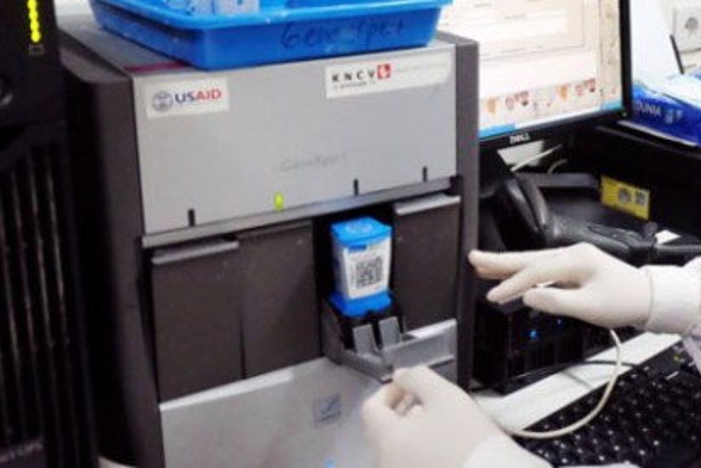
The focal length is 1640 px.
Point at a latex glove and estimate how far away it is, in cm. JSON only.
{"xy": [570, 285], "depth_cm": 138.9}
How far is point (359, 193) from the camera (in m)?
1.230
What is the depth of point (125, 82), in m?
1.123
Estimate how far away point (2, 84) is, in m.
1.061
